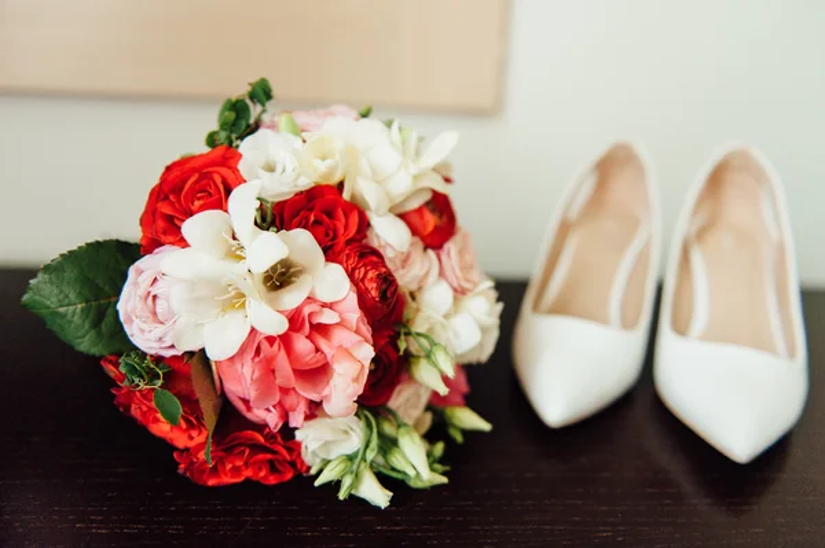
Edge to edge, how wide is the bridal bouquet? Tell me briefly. About 8.9 inches.
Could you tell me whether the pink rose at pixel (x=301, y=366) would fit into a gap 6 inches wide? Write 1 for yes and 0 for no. 1
